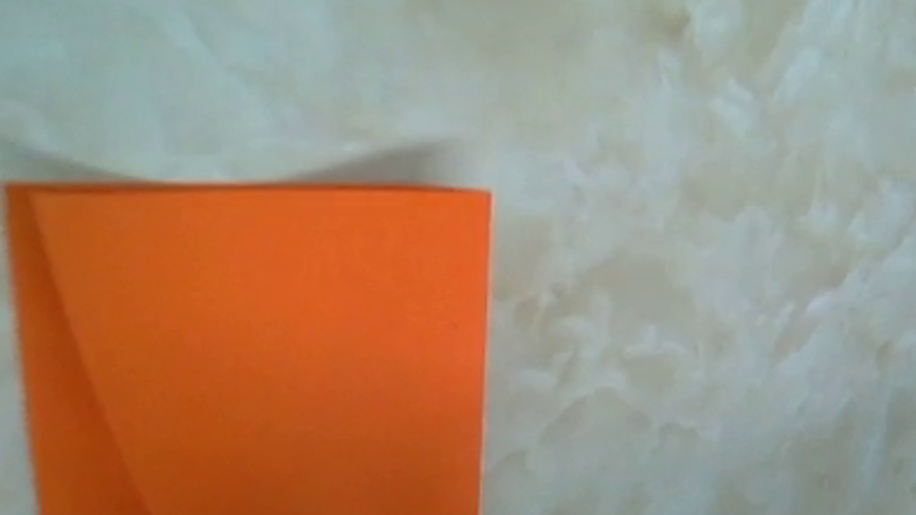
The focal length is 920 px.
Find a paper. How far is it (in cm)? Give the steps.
Pixel: (265, 411)
Opposite edges: (40, 503), (481, 506)
Span in the image = sqrt((481 - 40)^2 + (506 - 503)^2) = 441 px
Real span ≈ 9.9 cm
Depth = focal length * real span / span in the image = 920 * 9.9 / 441 = 20.7 cm
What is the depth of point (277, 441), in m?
0.192
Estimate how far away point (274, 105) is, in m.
0.181
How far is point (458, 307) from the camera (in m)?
0.219
